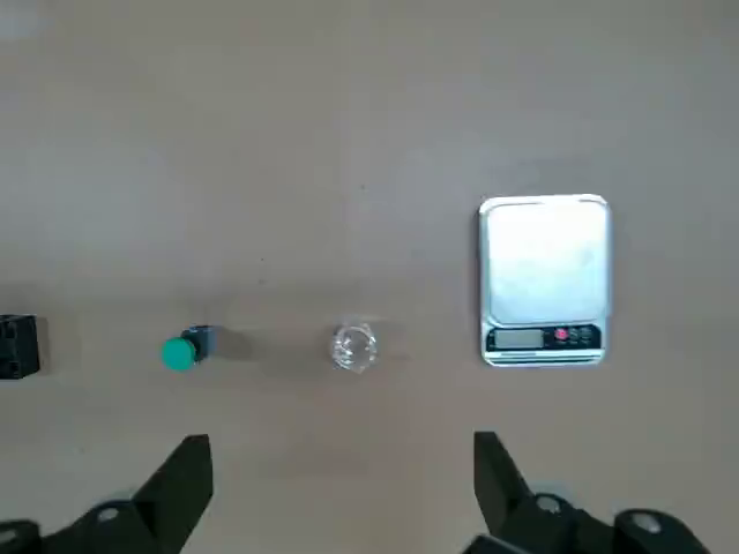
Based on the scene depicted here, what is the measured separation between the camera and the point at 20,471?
60.9cm

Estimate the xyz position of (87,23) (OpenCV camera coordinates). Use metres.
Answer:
(-0.346, -0.312, 0.542)

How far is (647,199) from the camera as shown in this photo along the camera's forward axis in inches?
20.87

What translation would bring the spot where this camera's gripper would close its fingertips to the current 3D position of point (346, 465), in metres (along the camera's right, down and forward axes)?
(-0.023, 0.190, 0.429)

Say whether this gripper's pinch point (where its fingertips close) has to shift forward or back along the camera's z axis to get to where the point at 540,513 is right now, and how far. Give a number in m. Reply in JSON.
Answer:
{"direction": "back", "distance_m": 0.063}

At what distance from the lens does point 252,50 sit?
21.07 inches

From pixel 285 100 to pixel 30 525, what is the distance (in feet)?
1.707

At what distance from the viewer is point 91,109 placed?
55.2 cm

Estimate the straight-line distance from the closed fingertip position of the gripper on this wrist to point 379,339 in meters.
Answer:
0.411

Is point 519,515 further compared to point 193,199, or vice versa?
point 193,199

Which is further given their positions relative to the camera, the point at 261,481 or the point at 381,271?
the point at 261,481

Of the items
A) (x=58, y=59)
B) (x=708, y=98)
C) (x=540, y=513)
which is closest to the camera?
(x=540, y=513)

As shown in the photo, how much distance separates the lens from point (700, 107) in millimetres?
516

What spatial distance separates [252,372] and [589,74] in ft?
1.800

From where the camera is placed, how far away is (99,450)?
0.600 m

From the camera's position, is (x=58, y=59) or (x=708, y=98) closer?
(x=708, y=98)

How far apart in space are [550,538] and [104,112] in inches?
25.46

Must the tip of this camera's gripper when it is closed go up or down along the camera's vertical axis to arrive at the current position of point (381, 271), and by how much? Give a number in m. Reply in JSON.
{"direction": "up", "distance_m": 0.064}

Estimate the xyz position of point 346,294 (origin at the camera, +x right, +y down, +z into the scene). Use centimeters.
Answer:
(-3.0, 2.0, 56.1)

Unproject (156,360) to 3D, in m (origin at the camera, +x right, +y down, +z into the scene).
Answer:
(-0.281, 0.107, 0.584)

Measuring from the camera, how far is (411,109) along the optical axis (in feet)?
1.749

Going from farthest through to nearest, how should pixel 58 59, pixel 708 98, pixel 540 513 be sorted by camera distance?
pixel 58 59
pixel 708 98
pixel 540 513

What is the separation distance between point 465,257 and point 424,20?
28.5 cm

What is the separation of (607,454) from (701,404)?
0.424 feet

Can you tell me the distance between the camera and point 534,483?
0.573m

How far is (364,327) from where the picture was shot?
56.3cm

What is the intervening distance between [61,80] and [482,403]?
0.663m
